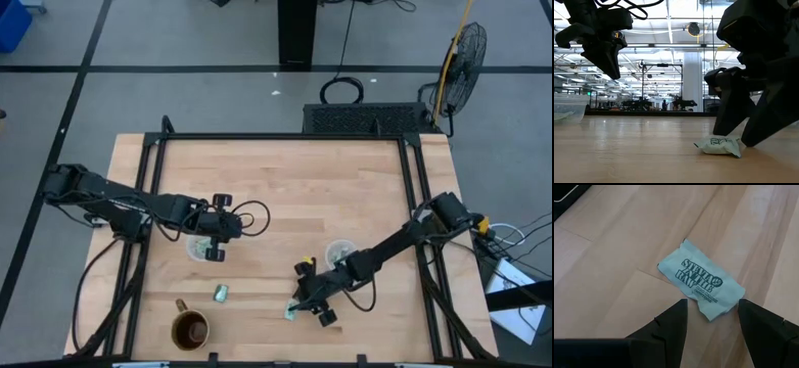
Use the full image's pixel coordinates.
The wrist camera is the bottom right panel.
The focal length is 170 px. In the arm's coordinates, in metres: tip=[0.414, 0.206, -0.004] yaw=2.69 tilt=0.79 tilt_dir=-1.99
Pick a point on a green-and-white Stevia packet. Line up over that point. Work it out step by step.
Green-and-white Stevia packet: at (701, 286)
Where the gripper would land: (712, 304)
Error right in the picture ~ -0.007 m
Error up in the picture ~ 0.012 m
Picture right, in the arm's axes = (cos(yaw), sin(yaw)) = (cos(2.69), sin(2.69)) = (-0.900, 0.436)
Picture up, in the arm's axes = (-sin(yaw), cos(yaw)) = (-0.436, -0.900)
Move = error right * picture right + error up * picture up = -0.007 * (-0.900, 0.436) + 0.012 * (-0.436, -0.900) = (0.001, -0.014) m
New position = tip + move = (0.414, 0.206) + (0.001, -0.014) = (0.415, 0.192) m
Length of the move = sqrt(0.001**2 + (-0.014)**2) = 0.014 m
Lined up to begin with (within 0.02 m)? 0.014 < 0.02, so yes
